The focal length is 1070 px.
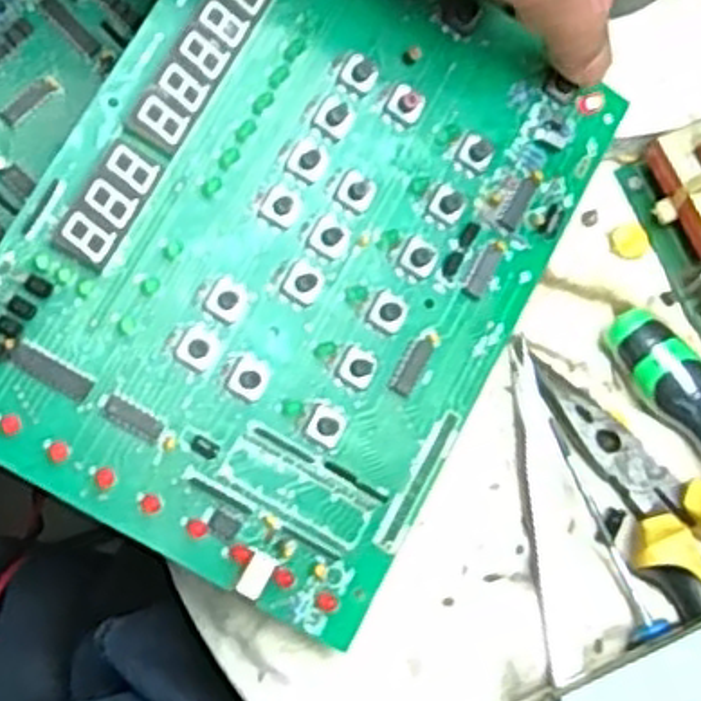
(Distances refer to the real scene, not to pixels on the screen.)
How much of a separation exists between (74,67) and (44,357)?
117 mm

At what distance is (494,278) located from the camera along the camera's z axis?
369 mm

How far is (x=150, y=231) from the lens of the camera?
0.338 m

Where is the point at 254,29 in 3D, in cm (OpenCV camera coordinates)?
(-3.1, -10.4, 34.2)

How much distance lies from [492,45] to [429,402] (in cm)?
12.8

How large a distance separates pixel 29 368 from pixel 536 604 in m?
0.184

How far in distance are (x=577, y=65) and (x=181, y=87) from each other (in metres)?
0.131

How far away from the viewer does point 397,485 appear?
14.04 inches

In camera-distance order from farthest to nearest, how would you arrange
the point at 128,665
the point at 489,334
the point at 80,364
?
the point at 128,665
the point at 489,334
the point at 80,364

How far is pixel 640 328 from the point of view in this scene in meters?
0.384

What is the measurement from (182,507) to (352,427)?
6.0 centimetres

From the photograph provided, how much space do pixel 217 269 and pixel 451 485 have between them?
113mm

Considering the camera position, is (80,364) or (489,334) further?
(489,334)

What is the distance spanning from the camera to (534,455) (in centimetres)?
38.4

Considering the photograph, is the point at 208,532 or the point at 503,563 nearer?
the point at 208,532

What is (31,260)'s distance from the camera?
0.326 metres

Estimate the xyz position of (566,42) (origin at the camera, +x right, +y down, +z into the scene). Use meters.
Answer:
(0.069, -0.099, 0.339)

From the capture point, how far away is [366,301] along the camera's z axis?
355 millimetres

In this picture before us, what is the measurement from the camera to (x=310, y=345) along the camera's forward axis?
13.82 inches

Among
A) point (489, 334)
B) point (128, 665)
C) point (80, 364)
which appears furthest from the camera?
point (128, 665)

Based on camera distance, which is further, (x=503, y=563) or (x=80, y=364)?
(x=503, y=563)

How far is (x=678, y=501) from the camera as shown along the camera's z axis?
373 mm

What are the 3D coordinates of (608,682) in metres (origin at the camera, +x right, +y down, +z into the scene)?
(0.080, 0.103, 0.343)
